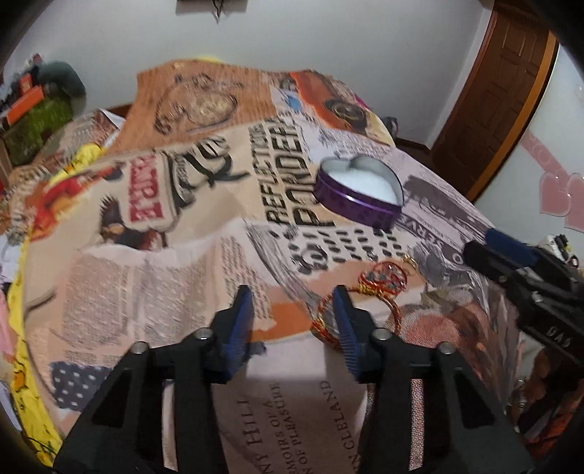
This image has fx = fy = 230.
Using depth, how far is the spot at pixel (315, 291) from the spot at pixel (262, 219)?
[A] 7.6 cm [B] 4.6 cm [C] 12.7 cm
A
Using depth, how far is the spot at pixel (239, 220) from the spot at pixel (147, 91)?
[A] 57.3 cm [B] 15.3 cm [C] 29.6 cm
A
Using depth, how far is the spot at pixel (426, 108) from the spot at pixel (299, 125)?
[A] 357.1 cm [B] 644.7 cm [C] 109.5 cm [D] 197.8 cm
D
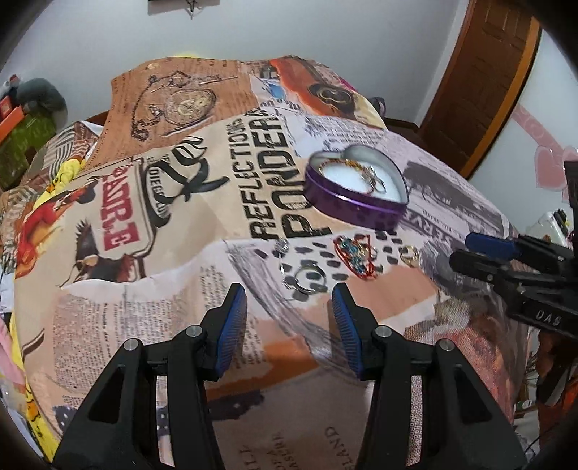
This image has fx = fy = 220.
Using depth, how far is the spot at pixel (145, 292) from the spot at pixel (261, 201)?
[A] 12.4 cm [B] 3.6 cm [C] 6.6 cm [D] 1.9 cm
A
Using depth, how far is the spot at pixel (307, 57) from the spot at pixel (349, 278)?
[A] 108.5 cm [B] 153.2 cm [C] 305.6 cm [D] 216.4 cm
B
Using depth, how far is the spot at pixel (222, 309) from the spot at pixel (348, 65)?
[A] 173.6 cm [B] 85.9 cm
A
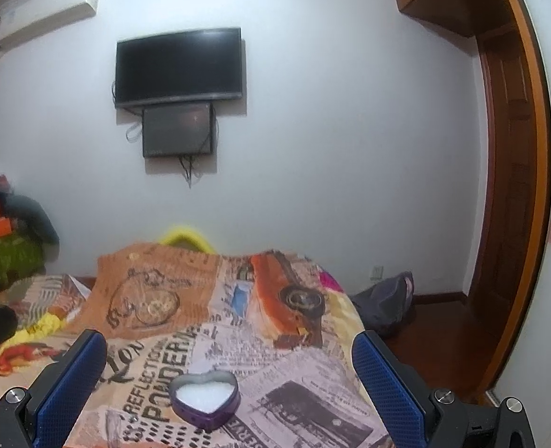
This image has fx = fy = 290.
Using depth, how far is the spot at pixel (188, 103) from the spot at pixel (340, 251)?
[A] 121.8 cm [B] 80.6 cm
A
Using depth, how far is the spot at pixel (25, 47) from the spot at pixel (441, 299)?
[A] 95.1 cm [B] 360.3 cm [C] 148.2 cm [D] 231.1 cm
B
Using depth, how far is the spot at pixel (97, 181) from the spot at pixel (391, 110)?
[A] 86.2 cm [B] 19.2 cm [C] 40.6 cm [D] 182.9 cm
D
